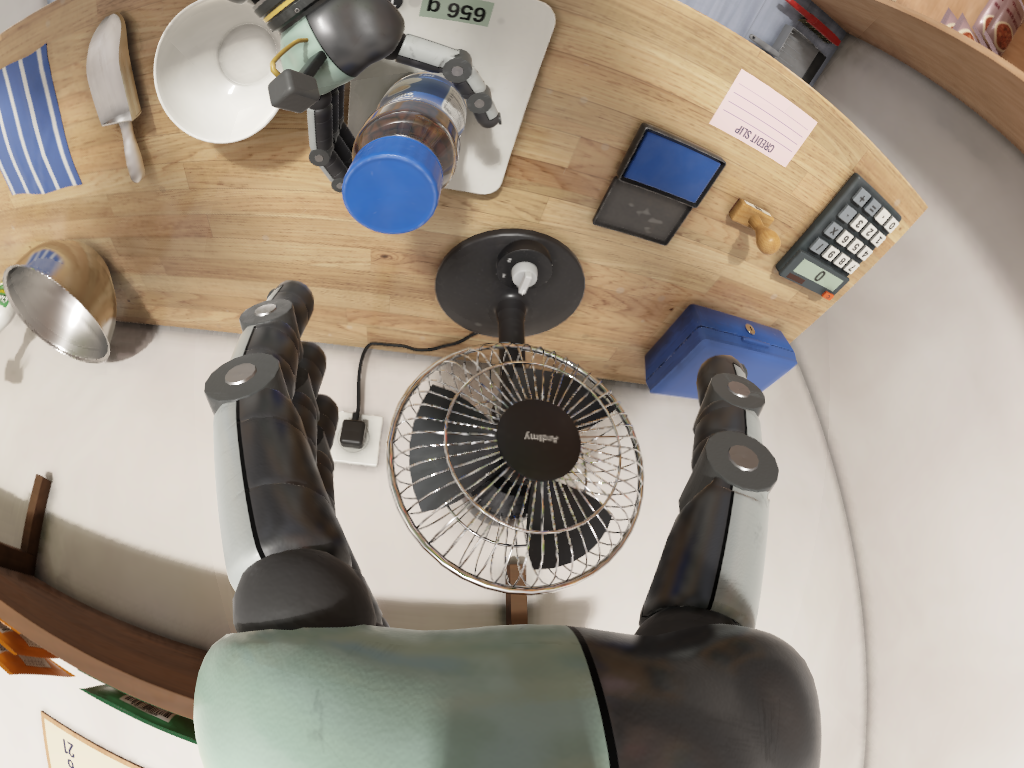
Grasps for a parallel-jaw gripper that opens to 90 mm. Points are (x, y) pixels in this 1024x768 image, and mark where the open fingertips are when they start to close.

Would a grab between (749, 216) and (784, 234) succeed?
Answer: Yes

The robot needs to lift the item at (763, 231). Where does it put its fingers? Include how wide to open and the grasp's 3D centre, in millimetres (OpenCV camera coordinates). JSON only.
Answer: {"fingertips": [[749, 251], [775, 212]], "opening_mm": 67, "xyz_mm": [306, -185, 404]}

